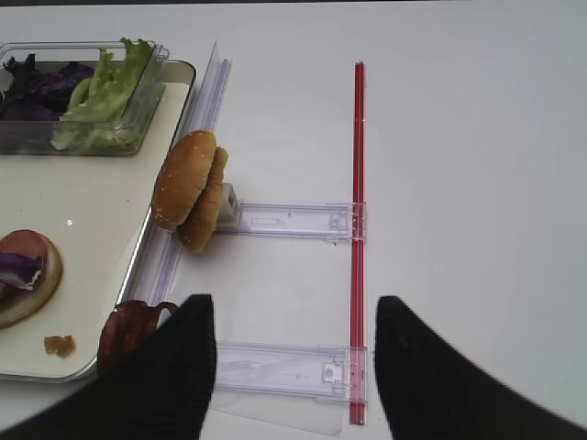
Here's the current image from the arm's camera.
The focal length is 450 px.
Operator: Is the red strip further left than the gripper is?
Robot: Nope.
